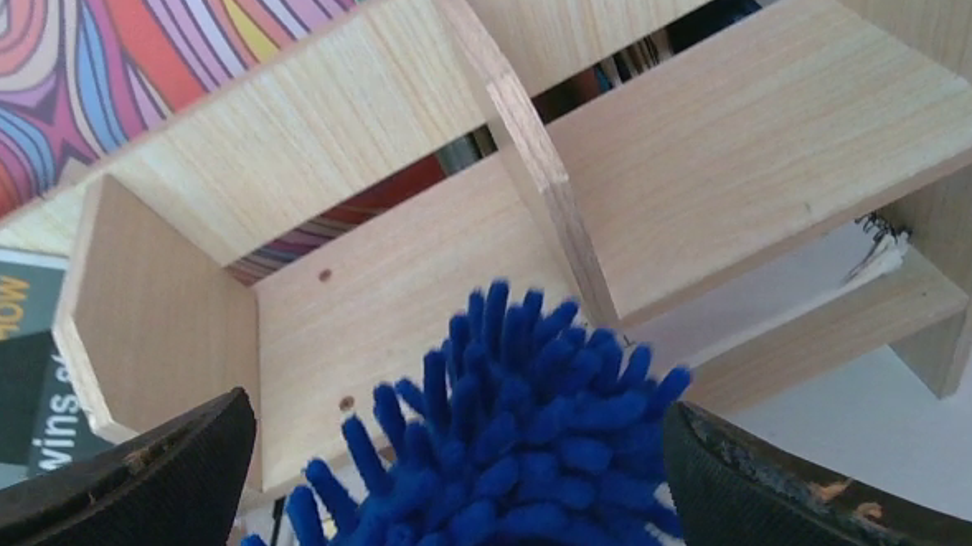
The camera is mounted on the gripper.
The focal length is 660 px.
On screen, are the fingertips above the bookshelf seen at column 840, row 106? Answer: no
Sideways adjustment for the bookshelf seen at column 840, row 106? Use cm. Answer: right by 17.6 cm
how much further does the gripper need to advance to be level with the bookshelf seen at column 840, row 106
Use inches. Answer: 7.7 in
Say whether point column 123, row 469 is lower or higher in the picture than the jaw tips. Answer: lower
